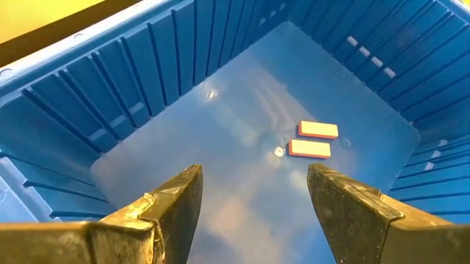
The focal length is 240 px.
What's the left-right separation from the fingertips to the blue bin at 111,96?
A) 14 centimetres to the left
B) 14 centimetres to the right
A
